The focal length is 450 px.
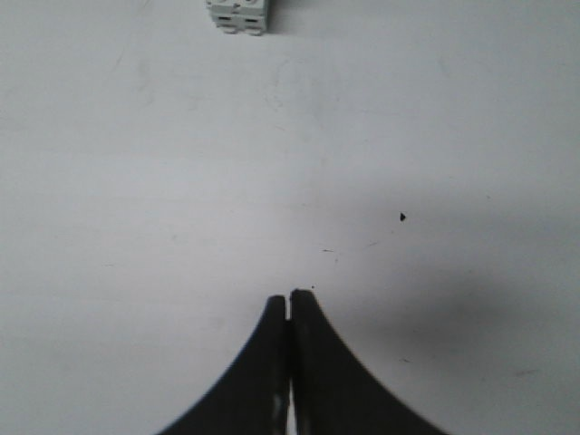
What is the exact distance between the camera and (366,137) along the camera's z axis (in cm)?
31.6

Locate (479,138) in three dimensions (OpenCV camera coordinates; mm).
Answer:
(136, -48, 317)

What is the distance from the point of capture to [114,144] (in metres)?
0.316

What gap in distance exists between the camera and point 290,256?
0.316 meters

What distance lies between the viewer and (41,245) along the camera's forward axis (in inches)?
12.46

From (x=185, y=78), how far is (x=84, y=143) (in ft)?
0.277

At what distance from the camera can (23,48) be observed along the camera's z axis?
31.6cm

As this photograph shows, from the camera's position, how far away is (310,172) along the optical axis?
31.6cm

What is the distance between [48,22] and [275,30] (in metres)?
0.159

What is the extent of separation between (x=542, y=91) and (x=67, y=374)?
38.8cm

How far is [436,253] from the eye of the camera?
31.6 cm

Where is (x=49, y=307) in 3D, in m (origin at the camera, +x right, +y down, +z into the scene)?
(-0.167, 0.071, 0.316)

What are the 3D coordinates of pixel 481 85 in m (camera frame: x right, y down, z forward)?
(0.137, -0.085, 0.316)

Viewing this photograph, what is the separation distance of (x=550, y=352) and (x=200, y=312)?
24.8cm

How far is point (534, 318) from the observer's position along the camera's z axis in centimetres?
31.6

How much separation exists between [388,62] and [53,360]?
1.034 feet

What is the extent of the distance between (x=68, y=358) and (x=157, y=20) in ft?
0.803

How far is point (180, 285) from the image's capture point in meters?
0.316
